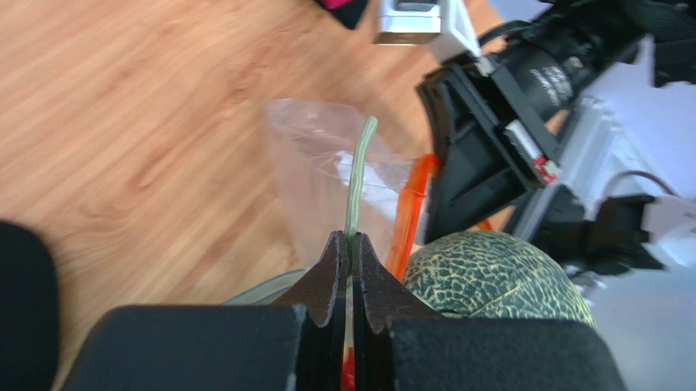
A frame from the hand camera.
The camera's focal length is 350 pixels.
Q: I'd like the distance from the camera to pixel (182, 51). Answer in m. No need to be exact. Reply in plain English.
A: 0.36 meters from the camera.
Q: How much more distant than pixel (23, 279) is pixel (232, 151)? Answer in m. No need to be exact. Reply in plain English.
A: By about 0.10 meters.
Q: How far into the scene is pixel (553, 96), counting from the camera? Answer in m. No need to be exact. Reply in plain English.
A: Roughly 0.22 meters from the viewpoint.
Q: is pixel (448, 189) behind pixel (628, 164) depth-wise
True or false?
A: False
